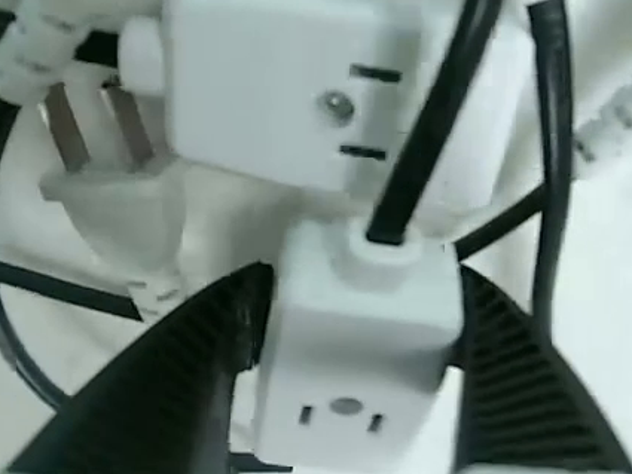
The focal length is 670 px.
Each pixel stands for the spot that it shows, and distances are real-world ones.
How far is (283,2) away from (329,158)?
22 mm

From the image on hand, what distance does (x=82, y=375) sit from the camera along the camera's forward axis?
0.158 meters

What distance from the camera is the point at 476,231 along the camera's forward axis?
0.121 meters

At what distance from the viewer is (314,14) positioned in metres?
0.083

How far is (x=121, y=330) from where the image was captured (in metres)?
0.150

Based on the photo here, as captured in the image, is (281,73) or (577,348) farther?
(577,348)

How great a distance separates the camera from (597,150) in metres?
0.110

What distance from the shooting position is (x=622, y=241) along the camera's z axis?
12.5cm

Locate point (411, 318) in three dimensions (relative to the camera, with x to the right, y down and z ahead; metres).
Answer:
(0.014, 0.012, 0.101)

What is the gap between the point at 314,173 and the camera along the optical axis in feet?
0.315

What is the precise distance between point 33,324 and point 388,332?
0.088 meters

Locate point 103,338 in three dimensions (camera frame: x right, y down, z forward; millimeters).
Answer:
(-47, 22, 151)

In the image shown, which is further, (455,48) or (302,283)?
(302,283)

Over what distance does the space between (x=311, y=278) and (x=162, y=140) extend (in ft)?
0.133

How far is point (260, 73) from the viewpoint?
0.088m

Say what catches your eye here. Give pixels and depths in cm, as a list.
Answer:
- wide socket (298,88): 8.8 cm
- held socket (356,355): 10.7 cm

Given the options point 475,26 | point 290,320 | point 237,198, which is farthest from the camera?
point 237,198

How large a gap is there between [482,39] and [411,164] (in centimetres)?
1.8
